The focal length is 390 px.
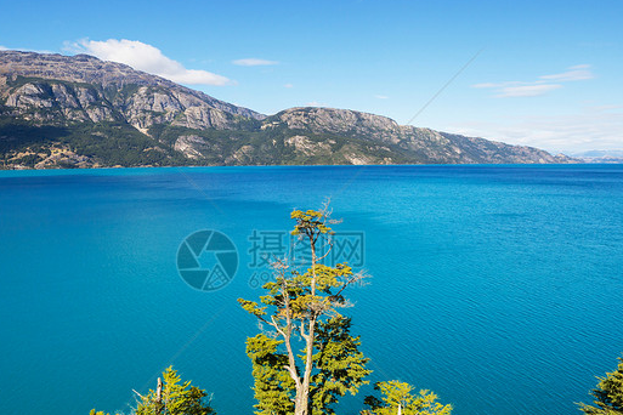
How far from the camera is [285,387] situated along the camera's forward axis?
16009 millimetres

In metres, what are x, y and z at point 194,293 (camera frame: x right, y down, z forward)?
(-15.22, 11.53, 47.92)

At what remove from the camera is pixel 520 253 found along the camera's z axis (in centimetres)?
6882

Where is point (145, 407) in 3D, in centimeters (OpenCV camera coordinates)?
(-660, 799, 1387)

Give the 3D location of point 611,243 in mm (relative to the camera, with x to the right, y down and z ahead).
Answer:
(52585, 7931, 76429)

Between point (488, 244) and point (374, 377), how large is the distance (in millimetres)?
51875

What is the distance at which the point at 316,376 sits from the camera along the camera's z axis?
16805 mm

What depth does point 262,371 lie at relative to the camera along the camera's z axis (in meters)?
16.0

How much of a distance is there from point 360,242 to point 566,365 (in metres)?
44.1

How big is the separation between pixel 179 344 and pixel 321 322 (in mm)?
24514

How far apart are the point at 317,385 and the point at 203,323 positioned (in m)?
26.6

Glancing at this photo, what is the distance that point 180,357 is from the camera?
3284cm

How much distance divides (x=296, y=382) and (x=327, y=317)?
9.29 ft

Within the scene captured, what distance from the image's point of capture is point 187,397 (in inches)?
595

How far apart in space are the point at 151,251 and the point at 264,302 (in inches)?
2288

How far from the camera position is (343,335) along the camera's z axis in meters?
17.2

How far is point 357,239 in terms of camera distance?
77717 millimetres

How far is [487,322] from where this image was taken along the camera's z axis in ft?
135
